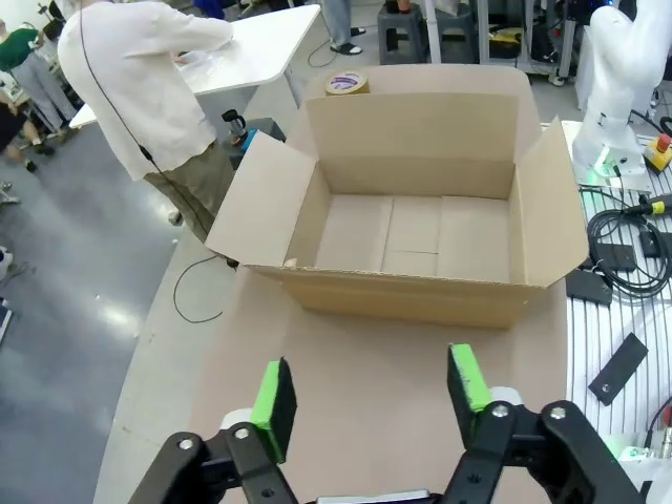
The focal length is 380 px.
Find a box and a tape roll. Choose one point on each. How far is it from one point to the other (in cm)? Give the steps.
Box: at (416, 217), depth ≈ 68.1 cm
Tape roll: at (343, 83), depth ≈ 87.8 cm
Difference across the image ≈ 37.9 cm
Depth difference = 87.8 - 68.1 = 19.7 cm
Straight-line distance = sqrt(difference across the image^2 + depth difference^2) = sqrt(37.9^2 + 19.7^2) = 42.7 cm
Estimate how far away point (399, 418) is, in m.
0.512
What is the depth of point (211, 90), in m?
1.145
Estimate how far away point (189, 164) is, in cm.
114.1
